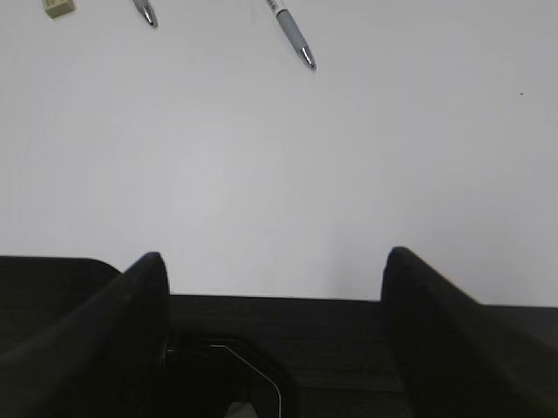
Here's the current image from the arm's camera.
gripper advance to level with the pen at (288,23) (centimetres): 27.4
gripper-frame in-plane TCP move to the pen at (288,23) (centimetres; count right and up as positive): (1.5, 5.4)
